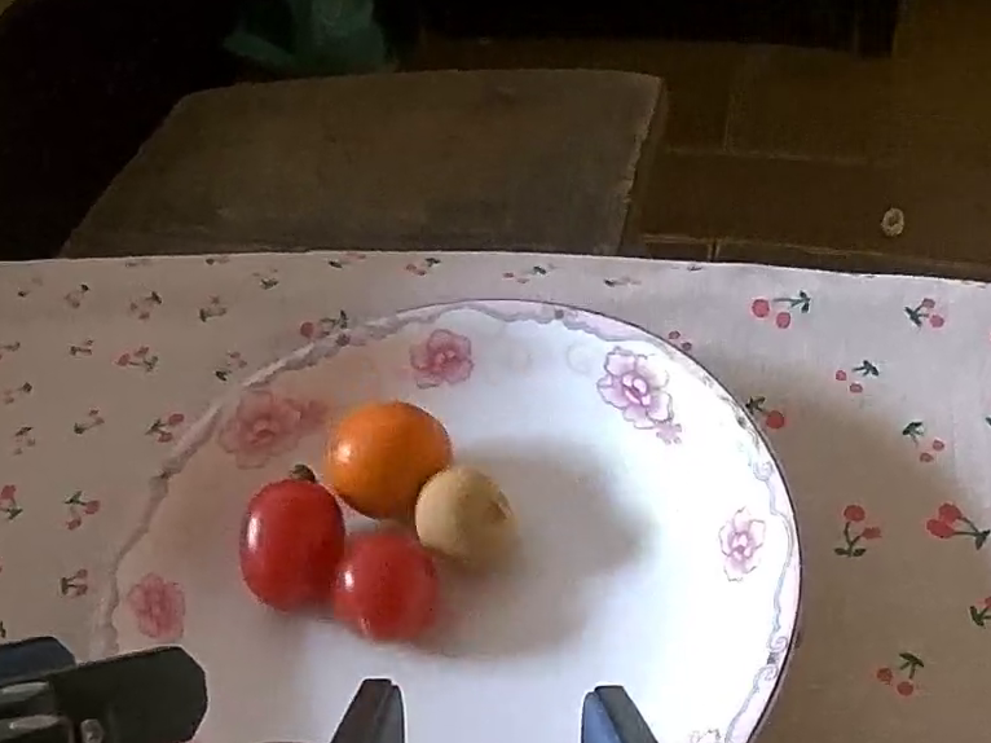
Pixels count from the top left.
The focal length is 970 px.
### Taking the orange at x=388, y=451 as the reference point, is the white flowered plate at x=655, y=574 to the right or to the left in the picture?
right

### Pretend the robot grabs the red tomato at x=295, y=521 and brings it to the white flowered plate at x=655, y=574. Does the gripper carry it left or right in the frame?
right

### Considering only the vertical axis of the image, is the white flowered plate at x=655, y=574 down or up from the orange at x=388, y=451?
down

